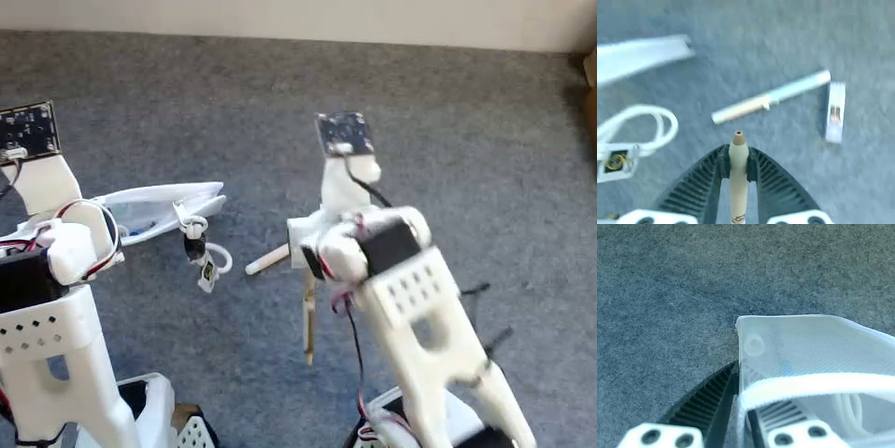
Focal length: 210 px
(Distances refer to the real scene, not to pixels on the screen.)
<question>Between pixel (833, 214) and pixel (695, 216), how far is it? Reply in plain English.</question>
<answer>Roughly 20.1 cm.</answer>
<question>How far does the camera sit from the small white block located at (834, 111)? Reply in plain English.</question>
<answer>22.2 cm.</answer>
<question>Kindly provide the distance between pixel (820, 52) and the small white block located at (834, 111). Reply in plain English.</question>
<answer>Straight line: 7.2 cm.</answer>
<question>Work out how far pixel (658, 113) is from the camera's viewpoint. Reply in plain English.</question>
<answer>Its depth is about 26.9 cm.</answer>
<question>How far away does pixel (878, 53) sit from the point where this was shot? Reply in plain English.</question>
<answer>About 23.4 cm.</answer>
